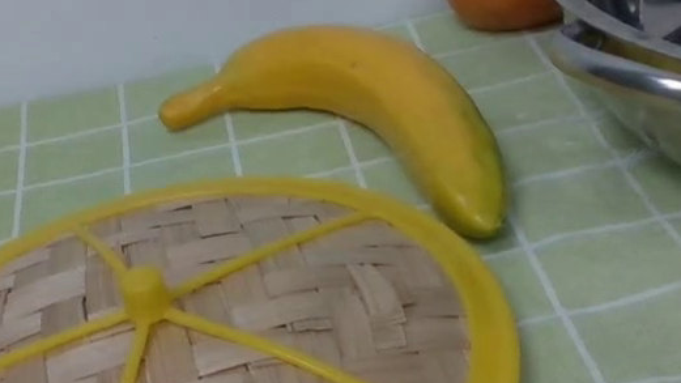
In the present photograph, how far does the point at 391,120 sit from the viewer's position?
17.49 inches

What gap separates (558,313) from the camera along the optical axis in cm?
37.2

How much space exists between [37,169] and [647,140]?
24.0 centimetres

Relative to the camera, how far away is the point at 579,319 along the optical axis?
1.211 feet

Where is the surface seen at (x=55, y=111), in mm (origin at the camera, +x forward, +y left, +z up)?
(521, 126, 35)

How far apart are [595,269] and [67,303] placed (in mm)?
171

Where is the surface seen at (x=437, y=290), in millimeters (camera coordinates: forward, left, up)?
(364, -30, -31)

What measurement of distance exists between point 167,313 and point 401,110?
131 millimetres

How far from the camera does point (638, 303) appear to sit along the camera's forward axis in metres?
0.37

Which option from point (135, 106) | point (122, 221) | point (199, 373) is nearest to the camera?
point (199, 373)

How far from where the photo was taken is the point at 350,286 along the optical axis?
366 mm

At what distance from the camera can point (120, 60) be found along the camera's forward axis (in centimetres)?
54.4

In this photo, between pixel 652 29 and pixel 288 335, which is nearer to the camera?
pixel 288 335

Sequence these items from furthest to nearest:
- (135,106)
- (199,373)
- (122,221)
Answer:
(135,106)
(122,221)
(199,373)

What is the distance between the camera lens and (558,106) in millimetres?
475

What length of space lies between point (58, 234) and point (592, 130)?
20.4 centimetres

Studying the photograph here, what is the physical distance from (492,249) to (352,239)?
0.05 meters

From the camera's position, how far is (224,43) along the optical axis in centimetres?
55.0

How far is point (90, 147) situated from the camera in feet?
1.62

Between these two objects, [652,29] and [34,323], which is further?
[652,29]

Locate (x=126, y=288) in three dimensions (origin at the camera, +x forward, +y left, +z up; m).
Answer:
(0.356, 0.065, -0.029)

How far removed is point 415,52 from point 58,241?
0.510ft
